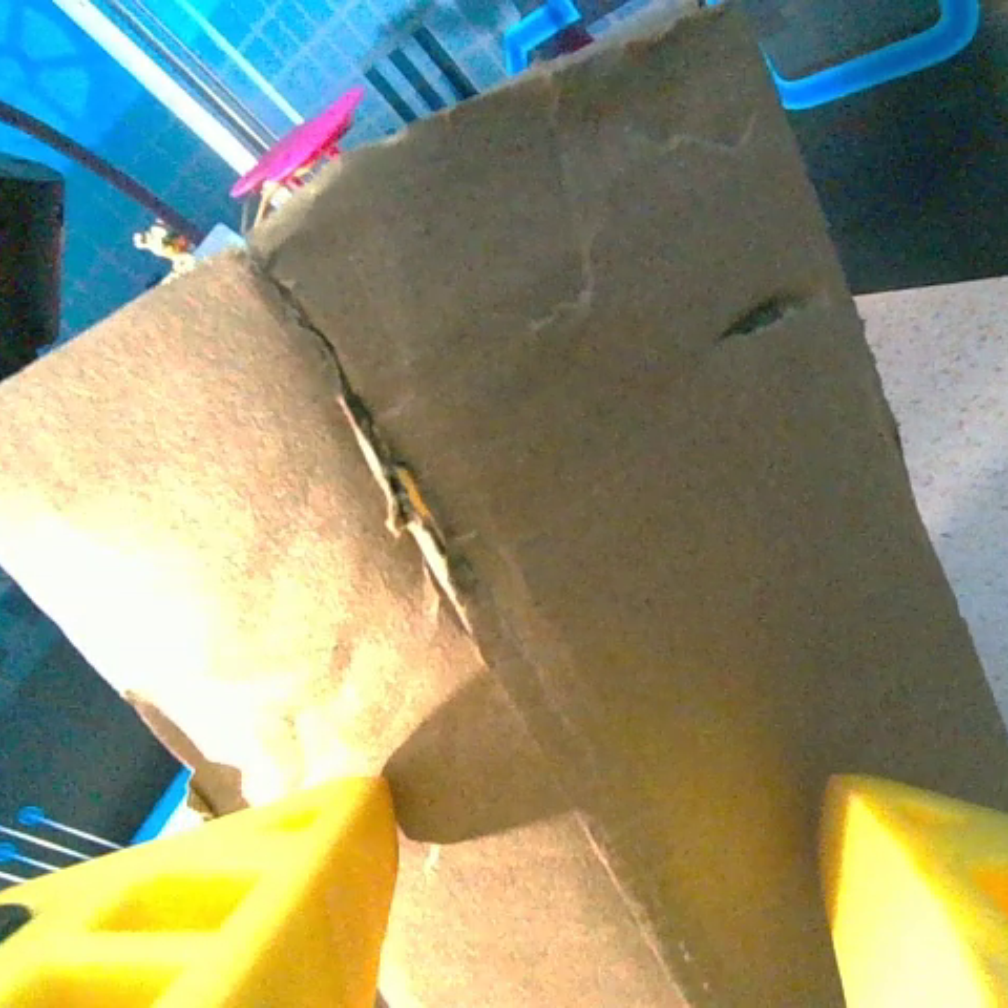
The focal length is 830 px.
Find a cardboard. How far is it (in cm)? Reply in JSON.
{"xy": [681, 614], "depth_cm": 8.5}
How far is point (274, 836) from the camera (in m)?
0.075
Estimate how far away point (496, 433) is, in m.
0.076
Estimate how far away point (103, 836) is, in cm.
80.9
